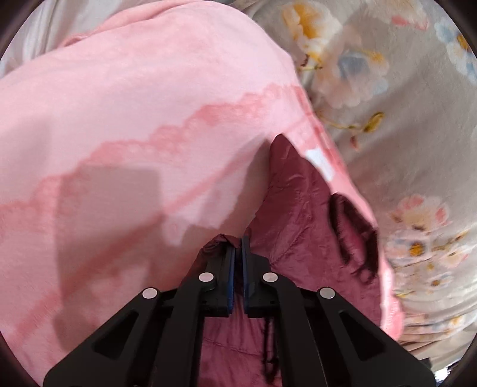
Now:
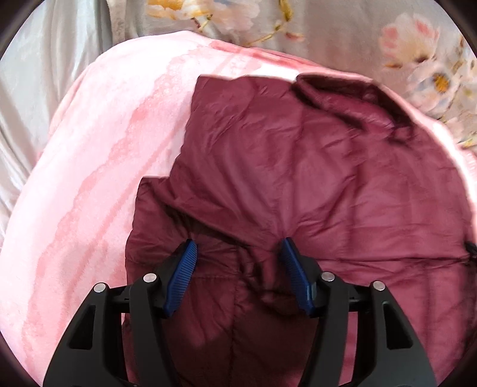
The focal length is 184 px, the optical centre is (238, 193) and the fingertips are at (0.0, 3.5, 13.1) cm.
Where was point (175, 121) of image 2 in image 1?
[233, 156]
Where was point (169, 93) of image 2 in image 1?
[248, 122]
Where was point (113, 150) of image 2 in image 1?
[159, 133]
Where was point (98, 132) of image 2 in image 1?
[154, 90]
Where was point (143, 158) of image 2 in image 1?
[188, 178]
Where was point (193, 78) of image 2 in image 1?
[273, 123]
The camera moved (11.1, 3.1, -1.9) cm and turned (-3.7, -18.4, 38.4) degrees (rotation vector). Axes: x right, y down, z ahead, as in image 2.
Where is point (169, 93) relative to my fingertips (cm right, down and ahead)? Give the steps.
In image 1: (248, 122)
Lens distortion: too large to triangulate
Estimated depth ~ 22.5 cm
Right of the camera ~ -9.9 cm
Down from the camera ~ -14.5 cm
From the fingertips = (right, down, depth) - fingertips = (-9.9, -14.5, 22.5) - (0.0, 3.5, 13.1) = (-9.9, -18.0, 9.4) cm
Between the fingers? no
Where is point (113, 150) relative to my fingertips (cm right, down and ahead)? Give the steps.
In image 1: (159, 133)
Lens distortion: too large to triangulate
Estimated depth ~ 18.6 cm
Right of the camera ~ -15.5 cm
Down from the camera ~ -5.4 cm
From the fingertips = (right, down, depth) - fingertips = (-15.5, -5.4, 18.6) - (0.0, 3.5, 13.1) = (-15.5, -8.9, 5.5) cm
Between the fingers? no
